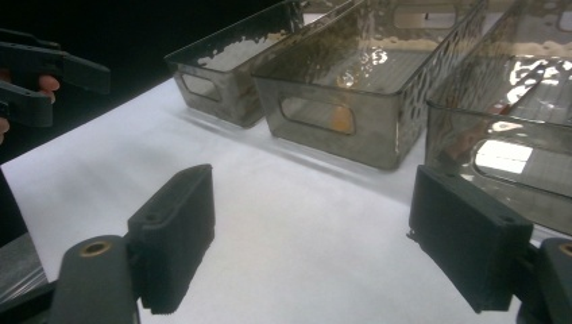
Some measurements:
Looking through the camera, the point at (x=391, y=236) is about 8.3 inches away.
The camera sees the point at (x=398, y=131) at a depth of 9.2 inches.
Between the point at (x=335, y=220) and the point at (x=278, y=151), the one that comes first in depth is the point at (x=335, y=220).
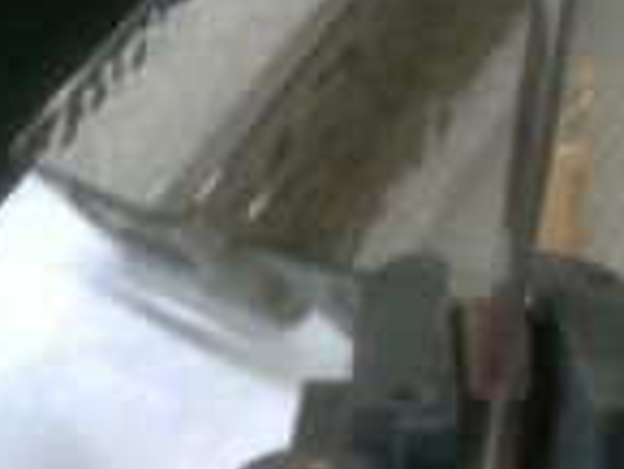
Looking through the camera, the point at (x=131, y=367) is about 17.1 inches away.
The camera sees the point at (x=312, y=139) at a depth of 13.0 inches.
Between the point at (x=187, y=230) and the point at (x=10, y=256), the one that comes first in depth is the point at (x=187, y=230).
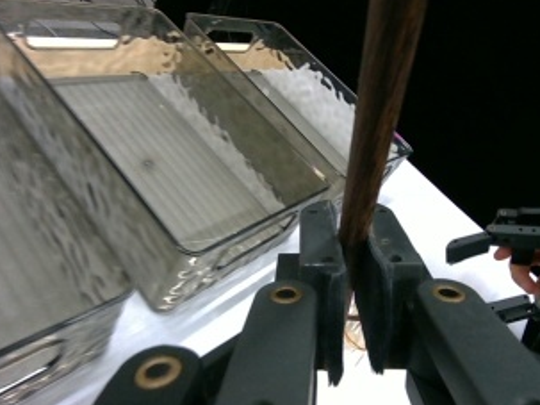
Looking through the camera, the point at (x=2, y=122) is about 10.3 inches away.
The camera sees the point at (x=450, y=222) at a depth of 20.5 inches.
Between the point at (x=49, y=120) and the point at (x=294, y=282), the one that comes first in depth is the point at (x=294, y=282).
